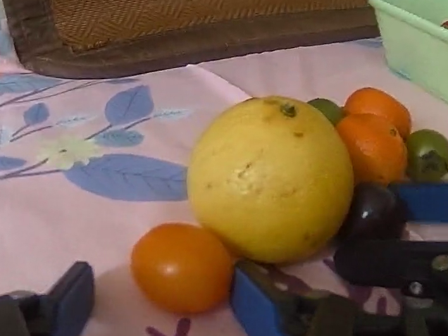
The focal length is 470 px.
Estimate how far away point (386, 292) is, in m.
0.164
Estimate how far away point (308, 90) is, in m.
0.300
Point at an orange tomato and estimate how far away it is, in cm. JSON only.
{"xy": [183, 267], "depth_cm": 14.9}
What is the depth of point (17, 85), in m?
0.318
